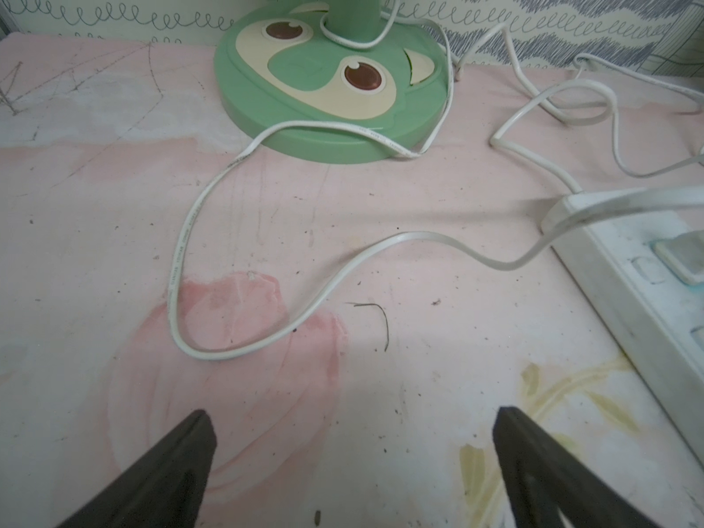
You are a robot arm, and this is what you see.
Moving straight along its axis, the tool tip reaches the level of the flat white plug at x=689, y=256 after 3.7 inches.
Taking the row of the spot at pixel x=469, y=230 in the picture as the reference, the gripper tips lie below it.
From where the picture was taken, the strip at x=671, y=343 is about 5.9 inches away.
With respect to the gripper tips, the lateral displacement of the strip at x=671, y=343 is 6.3 inches to the right.
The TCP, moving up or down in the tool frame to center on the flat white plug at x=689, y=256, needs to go 0.4 inches up.
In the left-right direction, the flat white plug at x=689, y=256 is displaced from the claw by 7.7 inches to the right.
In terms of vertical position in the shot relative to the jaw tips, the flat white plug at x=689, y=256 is further up.
